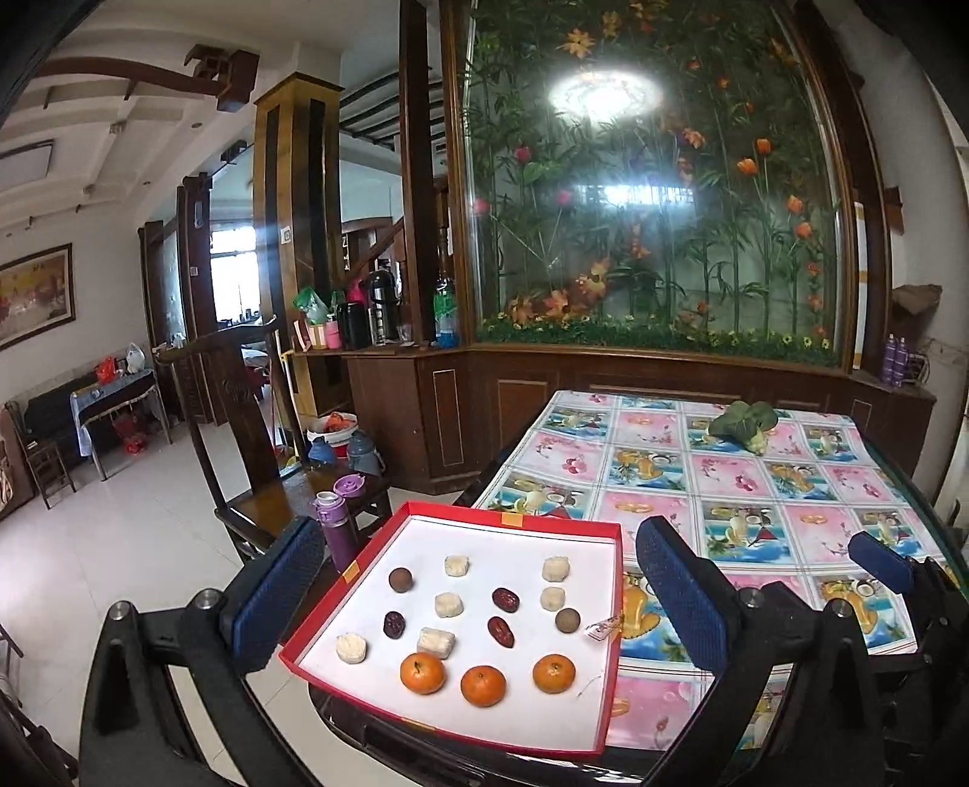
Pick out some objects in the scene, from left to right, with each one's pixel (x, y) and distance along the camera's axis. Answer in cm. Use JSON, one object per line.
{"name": "wooden chair", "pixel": [254, 518], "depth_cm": 87.3}
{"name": "purple bottle", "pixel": [340, 529], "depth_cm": 63.6}
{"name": "white food chunk", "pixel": [351, 648], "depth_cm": 25.5}
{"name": "black thermos", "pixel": [352, 319], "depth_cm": 169.8}
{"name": "black thermos", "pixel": [383, 316], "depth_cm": 188.3}
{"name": "dried red date", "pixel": [394, 623], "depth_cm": 28.2}
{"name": "white food chunk", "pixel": [438, 643], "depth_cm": 25.4}
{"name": "green plastic bottle", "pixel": [445, 306], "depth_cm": 160.0}
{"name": "white food chunk", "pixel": [447, 604], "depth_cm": 30.2}
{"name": "white food chunk", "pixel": [455, 565], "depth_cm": 35.4}
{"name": "red shallow box", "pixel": [474, 575], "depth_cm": 35.7}
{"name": "dried red date", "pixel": [497, 627], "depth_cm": 27.6}
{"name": "dried red date", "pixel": [505, 599], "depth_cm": 30.7}
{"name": "white food chunk", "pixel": [552, 599], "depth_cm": 30.3}
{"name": "white food chunk", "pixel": [555, 569], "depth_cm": 33.6}
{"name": "green leafy vegetable", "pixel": [742, 423], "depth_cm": 56.5}

